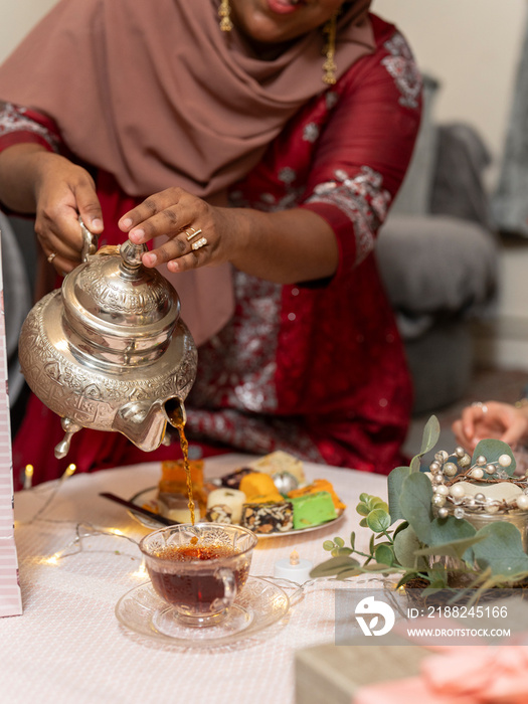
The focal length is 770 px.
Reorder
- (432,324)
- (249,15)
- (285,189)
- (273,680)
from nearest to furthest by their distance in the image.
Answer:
(273,680) < (249,15) < (285,189) < (432,324)

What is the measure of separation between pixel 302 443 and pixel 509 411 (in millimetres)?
527

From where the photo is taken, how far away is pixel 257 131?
4.23 feet

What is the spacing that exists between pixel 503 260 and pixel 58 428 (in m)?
2.98

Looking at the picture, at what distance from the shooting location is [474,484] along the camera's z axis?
691 millimetres

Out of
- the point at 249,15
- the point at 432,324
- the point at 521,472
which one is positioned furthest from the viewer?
the point at 432,324

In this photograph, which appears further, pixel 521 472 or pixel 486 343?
pixel 486 343

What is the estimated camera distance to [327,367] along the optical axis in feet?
4.97

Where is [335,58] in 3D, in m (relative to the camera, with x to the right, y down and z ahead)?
(0.12, -0.50, 1.30)

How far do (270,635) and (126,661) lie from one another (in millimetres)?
120

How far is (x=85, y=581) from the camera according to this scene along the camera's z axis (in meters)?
0.77

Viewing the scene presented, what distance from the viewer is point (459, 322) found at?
3148mm

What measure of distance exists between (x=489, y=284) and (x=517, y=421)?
91.9 inches

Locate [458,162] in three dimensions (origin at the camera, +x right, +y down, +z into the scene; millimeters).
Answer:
(891, -871, 3535)

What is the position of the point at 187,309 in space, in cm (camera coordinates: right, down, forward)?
(-13, -7, 130)

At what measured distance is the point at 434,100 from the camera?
3596mm

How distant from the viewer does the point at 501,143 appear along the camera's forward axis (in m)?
3.63

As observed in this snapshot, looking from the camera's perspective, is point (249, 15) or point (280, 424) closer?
point (249, 15)

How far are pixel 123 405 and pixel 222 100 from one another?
0.75 metres

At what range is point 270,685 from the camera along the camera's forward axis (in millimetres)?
572

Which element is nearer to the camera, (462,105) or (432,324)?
(432,324)

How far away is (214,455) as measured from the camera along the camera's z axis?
1421 mm

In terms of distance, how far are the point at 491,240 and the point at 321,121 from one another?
2274 millimetres
